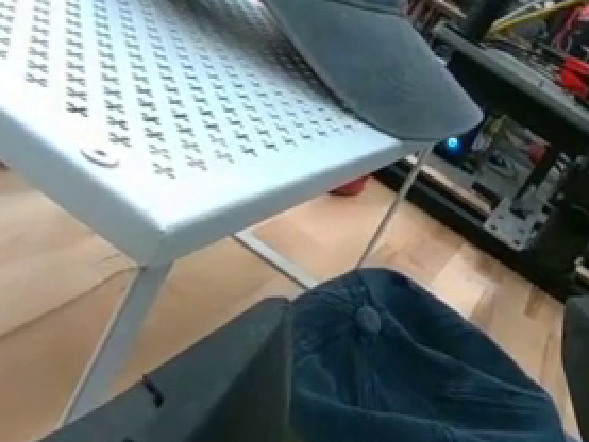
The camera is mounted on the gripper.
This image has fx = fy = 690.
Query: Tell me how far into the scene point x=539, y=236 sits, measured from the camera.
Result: 0.744 meters
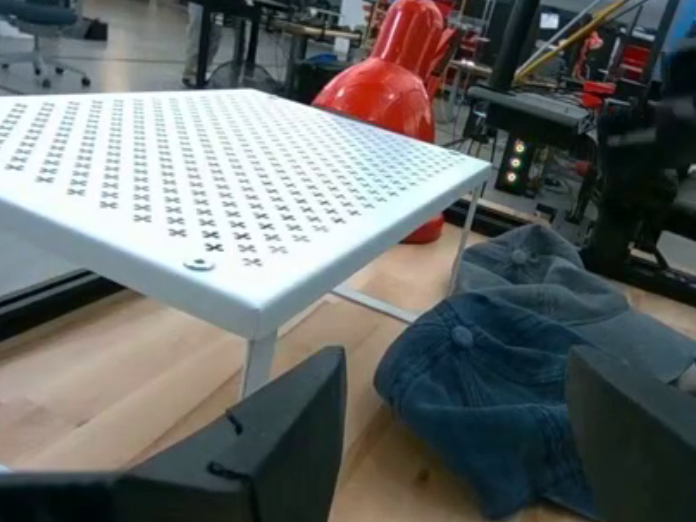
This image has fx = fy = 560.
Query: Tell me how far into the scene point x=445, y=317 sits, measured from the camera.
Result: 0.393 meters
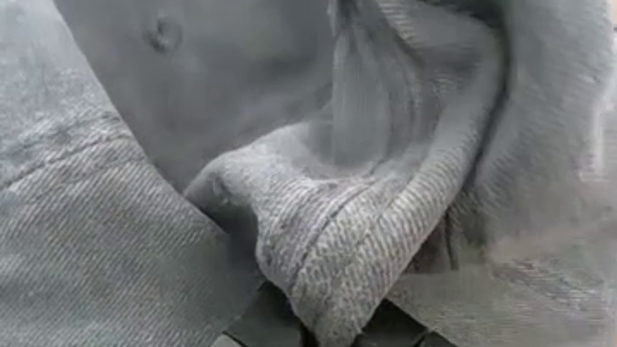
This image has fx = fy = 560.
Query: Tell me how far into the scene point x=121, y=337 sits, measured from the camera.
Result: 0.102 meters
